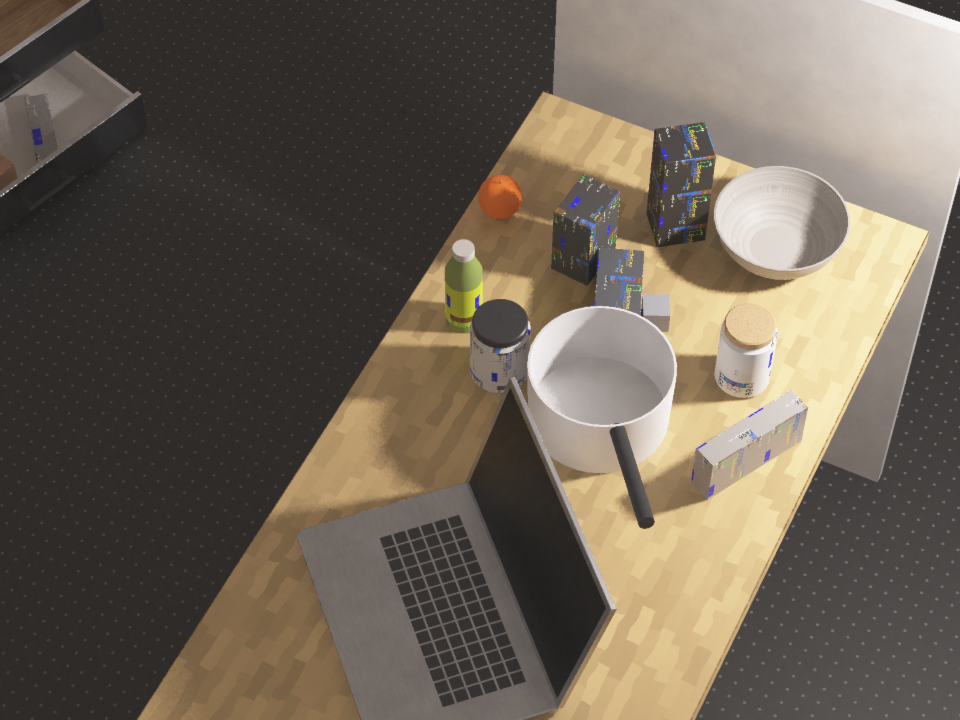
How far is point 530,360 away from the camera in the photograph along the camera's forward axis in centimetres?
308.1

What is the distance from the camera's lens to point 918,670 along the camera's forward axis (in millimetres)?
3773

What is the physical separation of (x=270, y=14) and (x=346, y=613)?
200.2 cm

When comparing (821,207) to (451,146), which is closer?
(821,207)

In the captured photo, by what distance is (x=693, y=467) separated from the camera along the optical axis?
3063 mm

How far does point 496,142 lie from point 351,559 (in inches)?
63.54

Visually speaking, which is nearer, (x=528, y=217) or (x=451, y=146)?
(x=528, y=217)

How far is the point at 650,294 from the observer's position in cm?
323.4

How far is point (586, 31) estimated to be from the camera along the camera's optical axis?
346.5 cm

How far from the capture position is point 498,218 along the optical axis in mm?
3348

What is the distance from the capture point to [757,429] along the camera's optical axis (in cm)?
304.4

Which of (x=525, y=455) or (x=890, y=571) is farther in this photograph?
(x=890, y=571)

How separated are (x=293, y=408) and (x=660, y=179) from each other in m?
1.086

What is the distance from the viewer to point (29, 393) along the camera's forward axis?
4.098m

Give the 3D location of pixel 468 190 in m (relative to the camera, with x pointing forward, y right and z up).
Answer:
(4.381, -0.022, 0.324)

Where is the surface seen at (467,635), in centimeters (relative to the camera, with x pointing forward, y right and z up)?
(293.8, -1.6, -35.3)

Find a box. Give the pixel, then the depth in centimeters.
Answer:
[749,444], 303.3 centimeters

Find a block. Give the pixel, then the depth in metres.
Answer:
[656,310], 3.218 metres

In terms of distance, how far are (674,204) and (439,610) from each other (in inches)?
27.70
